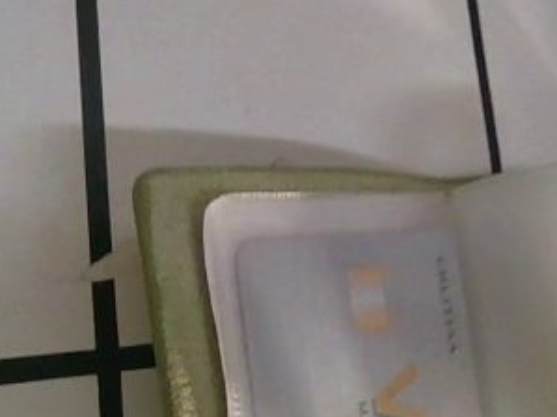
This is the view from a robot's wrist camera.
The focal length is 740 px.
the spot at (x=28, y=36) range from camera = 121 mm
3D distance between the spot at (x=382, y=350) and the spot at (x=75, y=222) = 58 mm
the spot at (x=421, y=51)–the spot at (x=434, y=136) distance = 20 mm
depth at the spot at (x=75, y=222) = 119 mm
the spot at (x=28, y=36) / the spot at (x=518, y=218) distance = 96 mm
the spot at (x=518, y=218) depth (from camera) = 144 mm
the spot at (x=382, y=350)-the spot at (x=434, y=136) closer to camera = the spot at (x=382, y=350)
